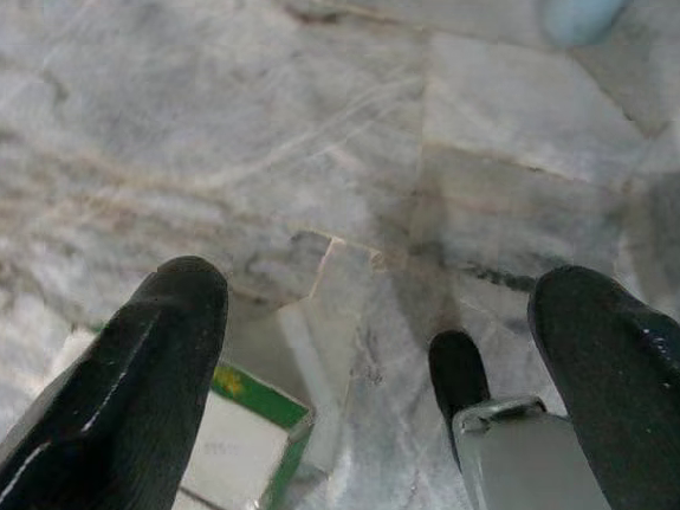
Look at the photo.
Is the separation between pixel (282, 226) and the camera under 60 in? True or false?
true
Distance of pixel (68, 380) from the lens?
approximately 6.2 cm
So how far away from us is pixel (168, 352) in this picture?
approximately 7.1 cm
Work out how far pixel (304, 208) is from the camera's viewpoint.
approximately 69.6 cm
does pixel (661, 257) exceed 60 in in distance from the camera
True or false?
false
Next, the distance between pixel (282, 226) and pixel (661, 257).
approximately 51.3 cm
